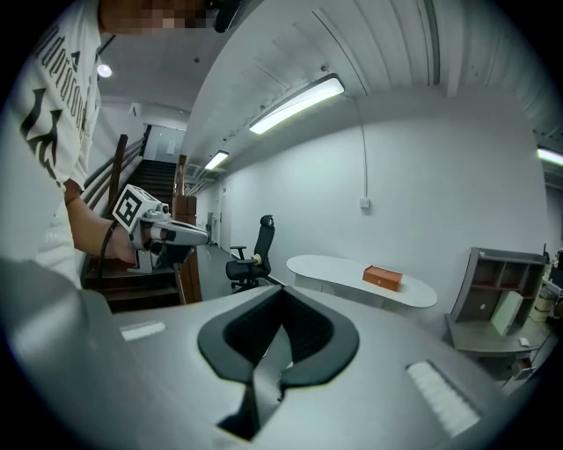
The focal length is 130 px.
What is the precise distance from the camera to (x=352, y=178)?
1241 mm

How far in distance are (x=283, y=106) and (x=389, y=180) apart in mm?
1208

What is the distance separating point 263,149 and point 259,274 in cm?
216.8

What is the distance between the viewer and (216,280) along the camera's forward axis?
207.2 cm

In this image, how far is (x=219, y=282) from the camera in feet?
6.611

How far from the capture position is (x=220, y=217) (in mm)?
4027

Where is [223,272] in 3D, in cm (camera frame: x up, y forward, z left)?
(-100.5, 243.4, 118.2)

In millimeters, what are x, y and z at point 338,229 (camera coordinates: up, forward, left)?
(-87, 1367, -601)

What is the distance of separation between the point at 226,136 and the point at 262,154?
2.552ft

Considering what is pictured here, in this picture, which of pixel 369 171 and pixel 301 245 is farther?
pixel 301 245

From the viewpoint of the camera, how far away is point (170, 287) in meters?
1.165

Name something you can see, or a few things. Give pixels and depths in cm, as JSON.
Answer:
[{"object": "orange box", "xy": [383, 278], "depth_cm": 69.7}]

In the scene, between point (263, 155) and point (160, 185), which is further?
point (160, 185)

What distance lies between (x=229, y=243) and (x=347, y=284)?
3350 mm

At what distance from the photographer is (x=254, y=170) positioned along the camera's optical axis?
100.59 inches

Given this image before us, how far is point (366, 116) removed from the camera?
1.051 m

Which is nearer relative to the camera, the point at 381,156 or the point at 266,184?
the point at 381,156

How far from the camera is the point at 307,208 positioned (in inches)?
65.45
